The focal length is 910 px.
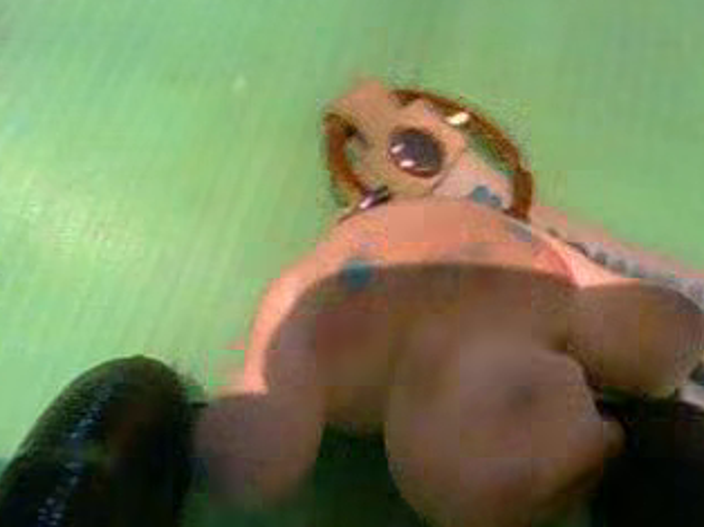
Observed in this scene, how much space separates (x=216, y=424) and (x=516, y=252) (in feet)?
0.122

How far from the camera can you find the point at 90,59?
12.6 cm

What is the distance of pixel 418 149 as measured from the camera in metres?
0.116

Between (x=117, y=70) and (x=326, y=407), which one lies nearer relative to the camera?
(x=326, y=407)

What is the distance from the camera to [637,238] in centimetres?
11.8

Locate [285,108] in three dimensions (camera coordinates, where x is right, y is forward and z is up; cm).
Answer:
(-0.9, 12.6, 2.1)

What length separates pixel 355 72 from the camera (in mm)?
130

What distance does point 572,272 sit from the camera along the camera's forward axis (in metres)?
0.099

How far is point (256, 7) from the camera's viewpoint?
5.29 inches

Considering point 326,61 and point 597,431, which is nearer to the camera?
point 597,431

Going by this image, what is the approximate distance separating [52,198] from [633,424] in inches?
2.96

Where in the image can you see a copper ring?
(427,153)

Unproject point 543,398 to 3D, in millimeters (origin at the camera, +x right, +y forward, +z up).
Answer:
(19, 92, -14)

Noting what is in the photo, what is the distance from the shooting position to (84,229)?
0.113 metres

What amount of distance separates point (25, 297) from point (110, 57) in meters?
0.039

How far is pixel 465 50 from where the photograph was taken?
132 millimetres

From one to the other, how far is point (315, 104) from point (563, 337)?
0.165 ft

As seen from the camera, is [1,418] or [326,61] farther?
[326,61]
